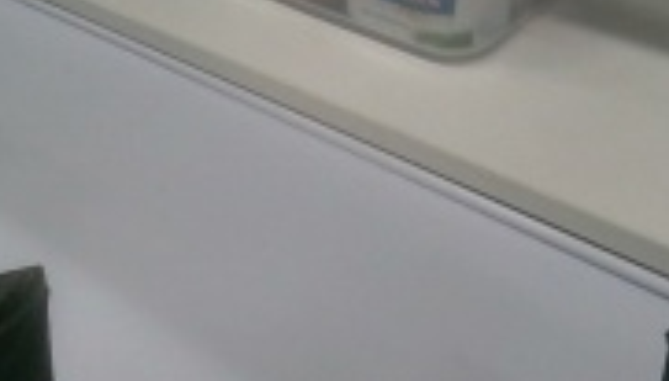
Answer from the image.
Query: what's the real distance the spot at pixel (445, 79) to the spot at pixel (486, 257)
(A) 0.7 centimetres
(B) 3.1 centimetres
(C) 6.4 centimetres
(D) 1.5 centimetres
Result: C
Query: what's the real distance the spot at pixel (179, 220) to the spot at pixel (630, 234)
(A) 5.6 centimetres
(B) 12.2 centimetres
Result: B
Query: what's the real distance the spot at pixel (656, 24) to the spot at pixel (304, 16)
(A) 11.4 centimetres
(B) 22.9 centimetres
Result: A
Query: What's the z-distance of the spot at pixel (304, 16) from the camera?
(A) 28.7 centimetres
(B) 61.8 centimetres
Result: A
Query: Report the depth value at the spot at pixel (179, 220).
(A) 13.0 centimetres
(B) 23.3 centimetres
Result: B
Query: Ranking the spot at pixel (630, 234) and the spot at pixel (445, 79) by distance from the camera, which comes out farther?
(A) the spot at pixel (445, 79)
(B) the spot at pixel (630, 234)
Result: A
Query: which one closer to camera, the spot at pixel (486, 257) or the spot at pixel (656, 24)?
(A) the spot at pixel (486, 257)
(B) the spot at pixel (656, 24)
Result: A
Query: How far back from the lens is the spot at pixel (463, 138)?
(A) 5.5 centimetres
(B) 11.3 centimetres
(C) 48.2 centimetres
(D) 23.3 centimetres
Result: D
